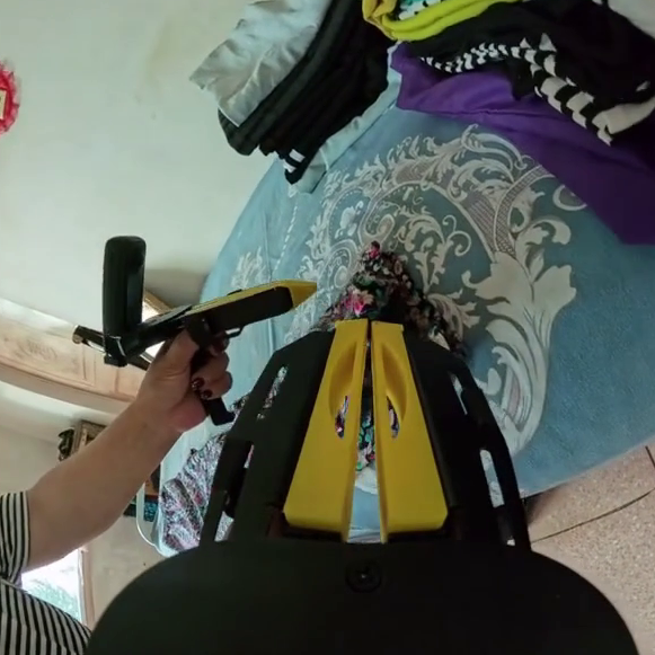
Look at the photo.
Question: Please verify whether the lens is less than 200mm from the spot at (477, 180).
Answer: no

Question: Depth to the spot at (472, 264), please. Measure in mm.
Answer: ~286mm

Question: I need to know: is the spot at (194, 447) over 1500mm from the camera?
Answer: no

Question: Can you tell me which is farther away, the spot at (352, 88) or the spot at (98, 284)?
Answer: the spot at (98, 284)

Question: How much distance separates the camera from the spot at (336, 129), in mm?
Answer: ~622mm

